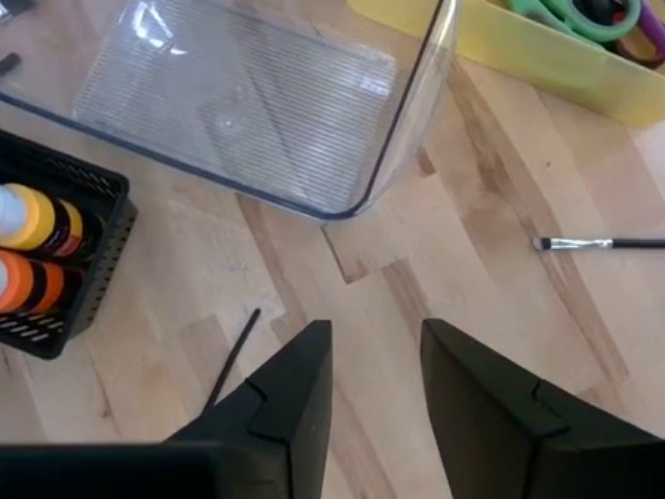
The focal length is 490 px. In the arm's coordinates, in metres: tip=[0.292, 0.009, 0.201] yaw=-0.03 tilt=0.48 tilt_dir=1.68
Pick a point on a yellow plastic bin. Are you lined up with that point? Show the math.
Yellow plastic bin: pixel (637, 95)
Going straight down, the gripper lands at: (381, 330)
Gap right in the picture ≈ 0.156 m
Gap up in the picture ≈ 0.142 m
Picture right, in the arm's axes = (cos(yaw), sin(yaw)) = (cos(-0.03), sin(-0.03)) = (1.000, -0.030)
Picture up, in the arm's axes = (-sin(yaw), cos(yaw)) = (0.030, 1.000)
Move = gap right × picture right + gap up × picture up = 0.156 × (1.000, -0.030) + 0.142 × (0.030, 1.000) = (0.160, 0.137) m
New position = tip + move = (0.292, 0.009) + (0.160, 0.137) = (0.452, 0.146) m
Distance to move = √(0.160² + 0.137²) = 0.211 m
Lined up (within 0.02 m)? 0.211 ≥ 0.02, so no
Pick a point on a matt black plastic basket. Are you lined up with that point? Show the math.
Matt black plastic basket: pixel (3, 157)
Going straight down, the gripper lands at: (381, 330)
Gap right in the picture ≈ -0.241 m
Gap up in the picture ≈ 0.109 m
Picture right, in the arm's axes = (cos(yaw), sin(yaw)) = (cos(-0.03), sin(-0.03)) = (1.000, -0.030)
Picture up, in the arm's axes = (-sin(yaw), cos(yaw)) = (0.030, 1.000)
Move = gap right × picture right + gap up × picture up = -0.241 × (1.000, -0.030) + 0.109 × (0.030, 1.000) = (-0.238, 0.116) m
New position = tip + move = (0.292, 0.009) + (-0.238, 0.116) = (0.054, 0.125) m
Distance to move = √((-0.238)² + 0.116²) = 0.265 m
Lined up (within 0.02 m)? 0.265 ≥ 0.02, so no
